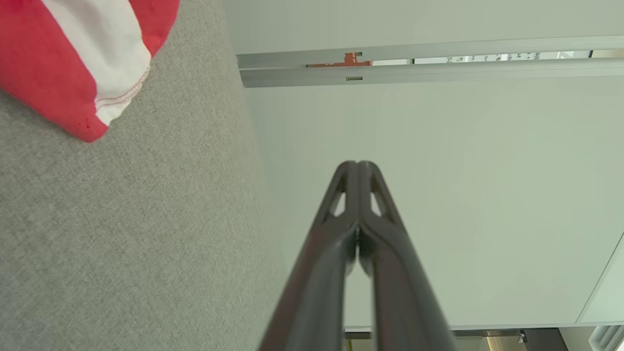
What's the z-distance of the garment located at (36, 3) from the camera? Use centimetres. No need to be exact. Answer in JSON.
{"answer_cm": 13}
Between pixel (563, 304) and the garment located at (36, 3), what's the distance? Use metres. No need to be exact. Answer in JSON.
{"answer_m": 1.37}
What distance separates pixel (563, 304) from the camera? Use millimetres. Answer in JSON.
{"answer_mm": 1033}
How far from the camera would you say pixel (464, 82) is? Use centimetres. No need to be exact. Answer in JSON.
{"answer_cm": 69}
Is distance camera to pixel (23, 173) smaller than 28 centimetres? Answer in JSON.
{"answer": true}
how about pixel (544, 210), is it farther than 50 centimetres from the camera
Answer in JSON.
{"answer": true}
